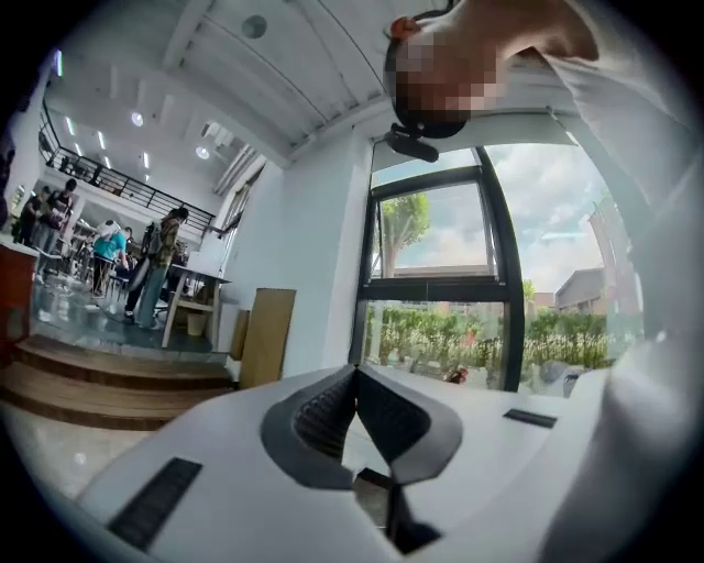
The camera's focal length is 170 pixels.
The camera sees point (234, 231) at a depth of 388 cm.
From the viewpoint, point (217, 180) is farther than point (209, 372) by approximately 356 cm.
A string stretched from point (475, 228) to point (217, 180) would measure 774 cm.
Looking through the camera, point (294, 329) is about 104 cm away.
From the lens, point (498, 280) is about 70 cm away.
